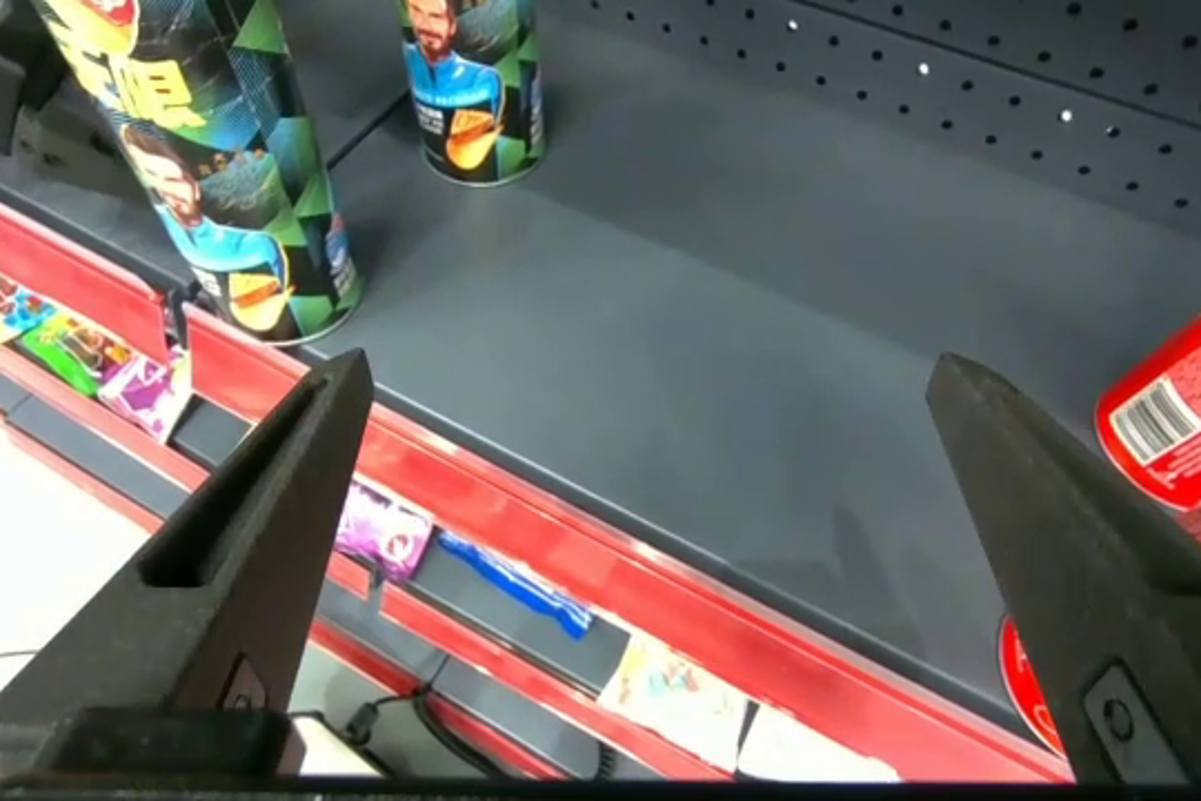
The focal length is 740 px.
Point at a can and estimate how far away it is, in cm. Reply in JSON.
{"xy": [181, 63], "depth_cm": 21.4}
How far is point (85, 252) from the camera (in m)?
0.352
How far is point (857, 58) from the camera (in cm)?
40.6
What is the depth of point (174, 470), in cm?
78.7
